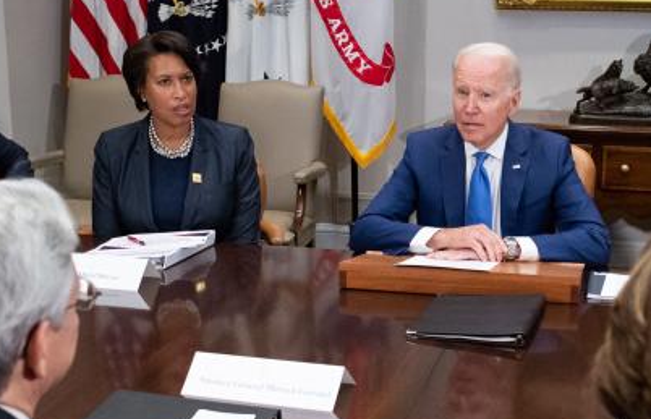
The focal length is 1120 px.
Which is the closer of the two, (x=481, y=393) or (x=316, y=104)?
(x=481, y=393)

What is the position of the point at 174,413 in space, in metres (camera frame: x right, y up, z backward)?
(-0.24, -0.32, -1.79)

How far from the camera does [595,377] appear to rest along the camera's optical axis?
101cm

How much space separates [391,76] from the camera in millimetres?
5011

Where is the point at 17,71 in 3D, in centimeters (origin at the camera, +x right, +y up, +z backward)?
(-134, 60, -504)

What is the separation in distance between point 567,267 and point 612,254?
2715 millimetres

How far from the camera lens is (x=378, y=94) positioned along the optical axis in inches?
198

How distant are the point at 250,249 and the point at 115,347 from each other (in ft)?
2.57

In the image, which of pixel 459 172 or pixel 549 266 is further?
pixel 459 172

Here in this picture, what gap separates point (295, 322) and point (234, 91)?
2.40 m

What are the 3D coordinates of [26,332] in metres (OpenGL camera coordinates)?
(-0.32, -0.13, -1.23)

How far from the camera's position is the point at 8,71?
4970mm

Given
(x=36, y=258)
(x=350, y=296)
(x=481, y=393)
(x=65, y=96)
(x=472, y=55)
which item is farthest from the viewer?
(x=65, y=96)

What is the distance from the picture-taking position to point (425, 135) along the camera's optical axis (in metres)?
3.14

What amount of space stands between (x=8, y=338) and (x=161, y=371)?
0.85 metres

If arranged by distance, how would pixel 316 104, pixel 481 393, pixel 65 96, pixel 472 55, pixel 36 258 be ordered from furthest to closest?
pixel 65 96
pixel 316 104
pixel 472 55
pixel 481 393
pixel 36 258

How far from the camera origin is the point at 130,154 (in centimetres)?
328

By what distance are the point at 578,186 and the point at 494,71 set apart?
0.39m

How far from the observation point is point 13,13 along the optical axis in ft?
16.4

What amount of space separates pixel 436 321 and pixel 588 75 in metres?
3.05

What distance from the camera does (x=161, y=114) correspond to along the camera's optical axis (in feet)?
10.8

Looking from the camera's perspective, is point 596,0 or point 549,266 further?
point 596,0

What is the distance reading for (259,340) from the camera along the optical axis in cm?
219
